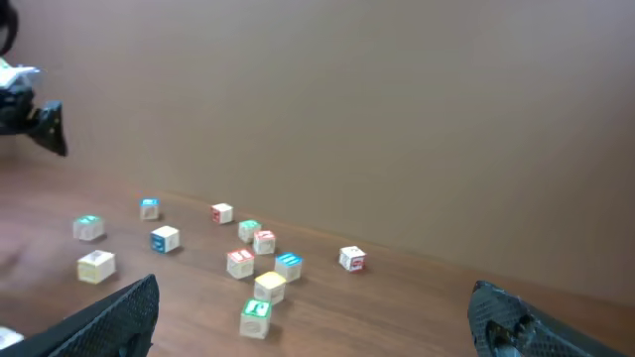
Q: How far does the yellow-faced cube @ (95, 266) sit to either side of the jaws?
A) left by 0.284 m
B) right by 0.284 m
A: A
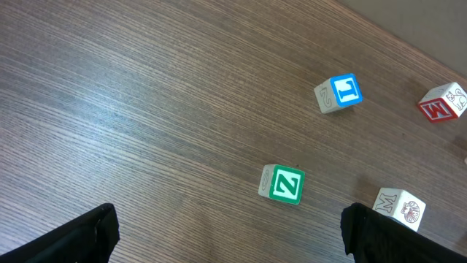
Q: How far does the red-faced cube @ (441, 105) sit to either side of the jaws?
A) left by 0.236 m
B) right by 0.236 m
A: B
